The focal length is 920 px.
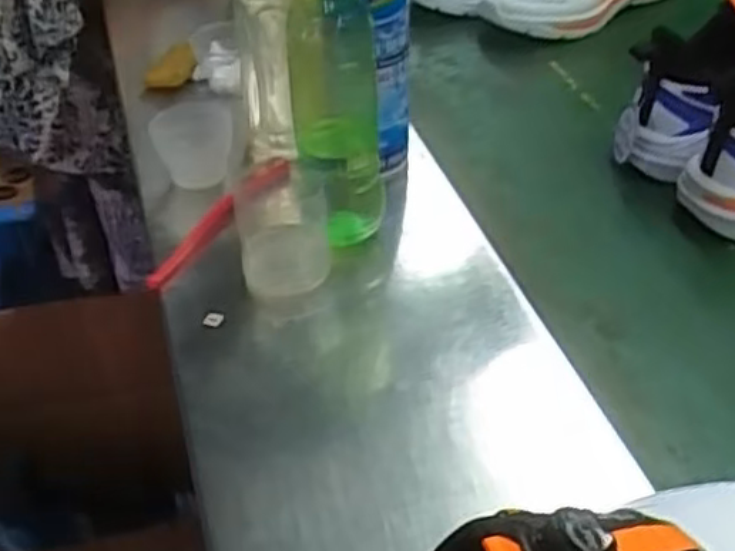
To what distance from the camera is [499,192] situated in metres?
0.744

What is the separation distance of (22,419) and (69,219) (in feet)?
1.332

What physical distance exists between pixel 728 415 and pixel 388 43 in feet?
1.112

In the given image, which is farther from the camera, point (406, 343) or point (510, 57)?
point (510, 57)

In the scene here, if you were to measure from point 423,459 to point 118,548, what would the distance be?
37.2 centimetres

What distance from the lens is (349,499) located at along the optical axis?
1.620 feet

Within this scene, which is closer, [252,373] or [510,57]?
[252,373]

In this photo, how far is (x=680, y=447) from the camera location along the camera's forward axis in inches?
21.62

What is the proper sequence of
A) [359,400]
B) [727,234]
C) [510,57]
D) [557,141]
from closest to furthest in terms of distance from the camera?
[359,400]
[727,234]
[557,141]
[510,57]

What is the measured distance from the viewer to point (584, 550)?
1.062 feet

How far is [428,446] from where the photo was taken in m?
0.518

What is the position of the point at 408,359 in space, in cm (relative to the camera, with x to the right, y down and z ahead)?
(2.5, 5.4, 58.0)

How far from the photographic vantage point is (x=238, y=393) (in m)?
0.575

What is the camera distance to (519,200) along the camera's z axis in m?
0.735

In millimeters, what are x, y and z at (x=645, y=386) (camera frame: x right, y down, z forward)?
(176, 71, 590)

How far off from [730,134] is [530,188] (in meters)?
0.150

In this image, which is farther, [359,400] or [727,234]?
[727,234]

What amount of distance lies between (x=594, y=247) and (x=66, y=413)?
0.713 metres

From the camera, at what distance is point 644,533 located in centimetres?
36.5

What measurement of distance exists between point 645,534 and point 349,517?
0.557ft

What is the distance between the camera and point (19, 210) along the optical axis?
1030 millimetres

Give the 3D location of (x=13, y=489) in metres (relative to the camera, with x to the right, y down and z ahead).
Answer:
(-0.461, 0.279, 1.172)

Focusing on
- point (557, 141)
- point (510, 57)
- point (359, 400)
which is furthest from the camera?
point (510, 57)
